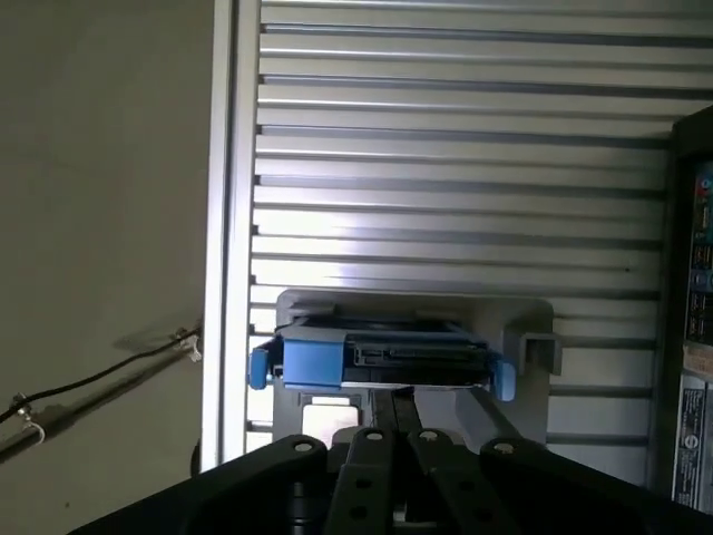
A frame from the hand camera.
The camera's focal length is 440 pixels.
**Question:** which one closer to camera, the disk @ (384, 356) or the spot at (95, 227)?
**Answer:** the disk @ (384, 356)

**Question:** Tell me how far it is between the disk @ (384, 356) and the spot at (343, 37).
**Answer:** 0.269 metres

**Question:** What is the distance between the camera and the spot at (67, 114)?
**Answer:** 1.177 metres

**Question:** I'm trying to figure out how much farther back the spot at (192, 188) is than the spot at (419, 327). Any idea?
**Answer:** 0.856 metres

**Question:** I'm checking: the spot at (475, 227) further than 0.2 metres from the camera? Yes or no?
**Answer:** yes

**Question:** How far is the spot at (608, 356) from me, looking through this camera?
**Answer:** 0.346 metres

